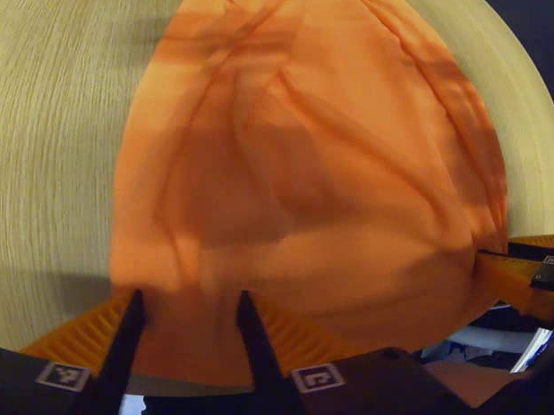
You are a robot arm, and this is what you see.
please estimate depth for point (x=408, y=110)
Tell me briefly.
The camera is separated from point (x=408, y=110) by 18.2 cm.
what is distance of point (x=252, y=205) to the camera
Tell me briefly.
In camera coordinates, point (x=252, y=205) has a depth of 14.7 cm.
Looking at this photo, what's the depth of point (x=370, y=110)? Tell me briefly.
Point (x=370, y=110) lies at roughly 17.3 cm from the camera.
Has point (x=164, y=129) got more than 6 cm of space between it and the camera? Write 1 for yes and 0 for no.
1
Estimate, in the real 3D scene, the distance from point (x=101, y=219) to point (x=164, y=129). Answer in a sentence.
Point (x=164, y=129) lies at a distance from point (x=101, y=219) of about 6.6 cm.
What's the camera's distance to point (x=195, y=0)? Tell me briefly.
The photo places point (x=195, y=0) at a depth of 15.4 cm.
Need to know the nearer one: point (x=317, y=240) or point (x=101, y=219). Answer in a sentence.
Of point (x=317, y=240) and point (x=101, y=219), the camera is closer to point (x=101, y=219).
